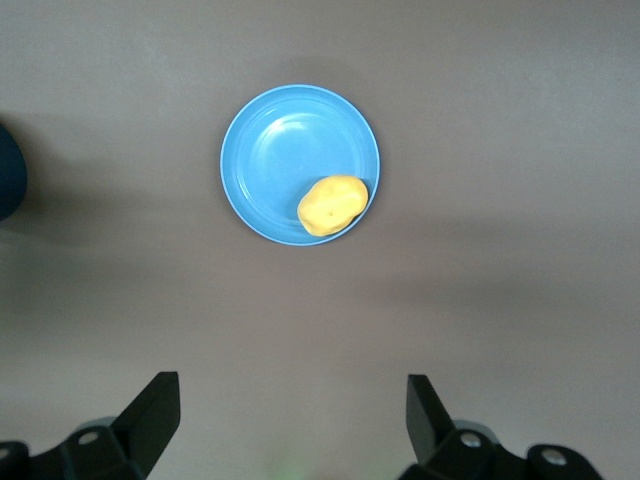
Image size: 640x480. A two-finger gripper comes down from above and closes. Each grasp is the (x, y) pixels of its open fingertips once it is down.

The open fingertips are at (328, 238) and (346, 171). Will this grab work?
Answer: Yes

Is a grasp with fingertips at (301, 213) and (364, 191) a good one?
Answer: No

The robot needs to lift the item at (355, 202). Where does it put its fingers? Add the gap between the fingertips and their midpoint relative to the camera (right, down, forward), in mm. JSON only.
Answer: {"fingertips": [[307, 179], [355, 226]], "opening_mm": 86, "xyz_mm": [12, -49, 497]}

